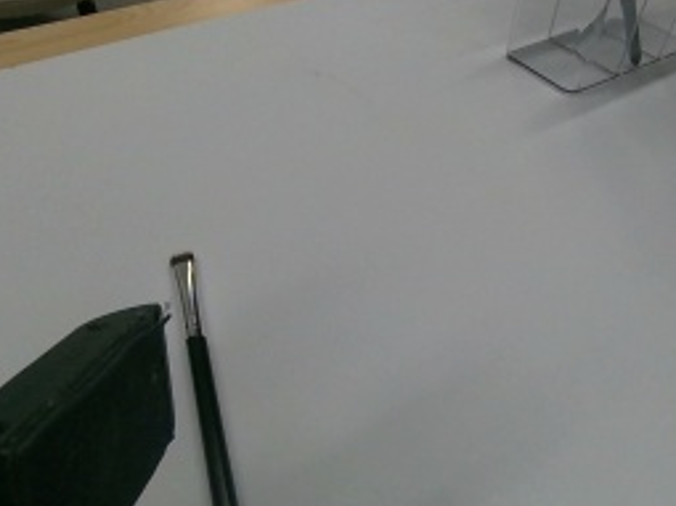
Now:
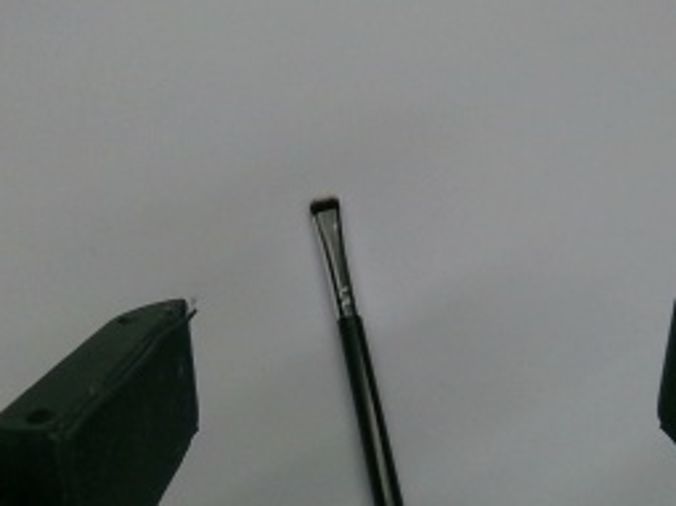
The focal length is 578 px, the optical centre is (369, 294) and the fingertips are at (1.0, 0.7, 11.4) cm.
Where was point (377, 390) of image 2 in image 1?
[216, 396]
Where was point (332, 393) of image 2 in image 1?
[178, 398]
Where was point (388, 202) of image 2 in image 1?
[236, 253]
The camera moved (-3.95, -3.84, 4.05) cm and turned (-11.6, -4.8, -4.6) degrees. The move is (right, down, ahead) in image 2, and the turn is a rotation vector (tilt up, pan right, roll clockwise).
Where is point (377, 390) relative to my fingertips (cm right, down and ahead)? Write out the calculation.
Same point in image 1: (216, 396)
Lens distortion: small
Corrected for the turn = (216, 396) rotated by (11.6, 4.8, 4.6) degrees = (266, 267)
Shift in y = 267 - 390 = -123 px
Pixels from centre = 267 - 294 = -27 px
Depth = (focal length * move down - pixels from centre * move ahead) / shift = (578 * (-3.84) - (-27) * 4.05) / (-123) = (-2219.52 - (-109.35)) / (-123) = -2110.17 / (-123) = 17.2 cm
Right of the camera = (x - centre x) * depth / focal length = (377 - 369) * 17.2 / 578 = 0.2 cm
Down from the camera = (y - centre y) * depth / focal length = (390 - 294) * 17.2 / 578 = 2.9 cm
From the fingertips = (right, down, depth) - fingertips = (0.2, 2.9, 17.2) - (1.0, 0.7, 11.4) = (-0.8, 2.2, 5.8) cm
Between the fingers? no
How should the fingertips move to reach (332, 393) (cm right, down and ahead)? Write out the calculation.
Same point in image 1: (178, 398)
Lens distortion: small
Corrected for the turn = (178, 398) rotated by (11.6, 4.8, 4.6) degrees = (230, 266)
Shift in y = 266 - 393 = -127 px
Pixels from centre = 266 - 294 = -28 px
Depth = (focal length * move down - pixels from centre * move ahead) / shift = (578 * (-3.84) - (-28) * 4.05) / (-127) = (-2219.52 - (-113.4)) / (-127) = -2106.12 / (-127) = 16.6 cm
Right of the camera = (x - centre x) * depth / focal length = (332 - 369) * 16.6 / 578 = -1.1 cm
Down from the camera = (y - centre y) * depth / focal length = (393 - 294) * 16.6 / 578 = 2.8 cm
From the fingertips = (right, down, depth) - fingertips = (-1.1, 2.8, 16.6) - (1.0, 0.7, 11.4) = (-2.1, 2.1, 5.2) cm
Between the fingers? no
